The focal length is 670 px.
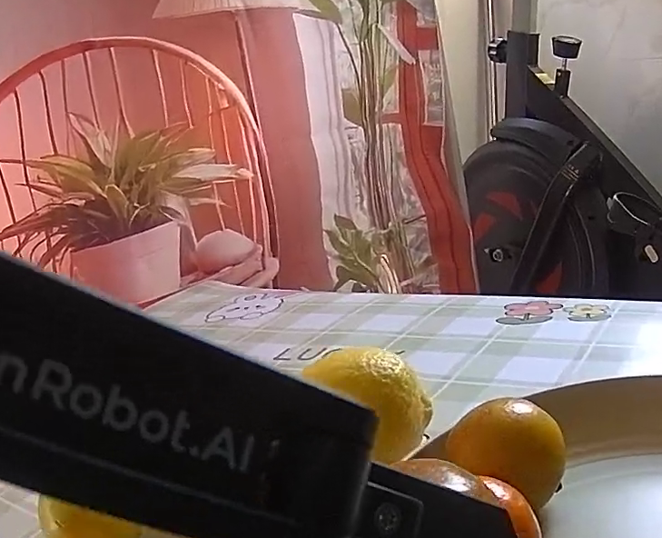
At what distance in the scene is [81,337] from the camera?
7.1cm

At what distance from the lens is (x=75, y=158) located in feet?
2.505

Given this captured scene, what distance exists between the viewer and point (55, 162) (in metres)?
0.751

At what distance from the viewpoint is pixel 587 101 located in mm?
1450

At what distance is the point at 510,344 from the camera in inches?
15.76

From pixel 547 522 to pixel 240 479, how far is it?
0.174m

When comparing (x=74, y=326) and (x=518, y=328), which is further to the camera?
(x=518, y=328)

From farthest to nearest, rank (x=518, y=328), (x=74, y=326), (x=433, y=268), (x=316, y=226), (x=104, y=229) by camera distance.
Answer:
(x=433, y=268) > (x=316, y=226) > (x=104, y=229) > (x=518, y=328) > (x=74, y=326)

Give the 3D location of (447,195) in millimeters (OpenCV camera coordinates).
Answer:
(222, -144, 1303)

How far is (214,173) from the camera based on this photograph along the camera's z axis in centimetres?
87.2

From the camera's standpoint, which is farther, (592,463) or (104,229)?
(104,229)

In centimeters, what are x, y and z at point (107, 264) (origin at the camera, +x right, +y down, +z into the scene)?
(-26.6, -1.1, 78.4)

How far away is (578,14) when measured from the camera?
141.0 centimetres

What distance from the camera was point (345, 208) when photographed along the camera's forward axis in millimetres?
1070

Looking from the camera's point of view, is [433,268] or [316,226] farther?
[433,268]

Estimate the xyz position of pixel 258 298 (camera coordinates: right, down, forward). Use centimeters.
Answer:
(-6.7, 2.6, 63.0)

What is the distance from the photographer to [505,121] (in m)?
1.286

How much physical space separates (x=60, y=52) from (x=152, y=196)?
217mm

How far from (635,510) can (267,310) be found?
40.8 cm

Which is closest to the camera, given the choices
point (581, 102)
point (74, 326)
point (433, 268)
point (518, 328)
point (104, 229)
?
point (74, 326)

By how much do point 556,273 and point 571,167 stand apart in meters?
0.230

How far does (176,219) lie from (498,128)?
742 mm

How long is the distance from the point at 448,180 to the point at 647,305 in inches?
35.37
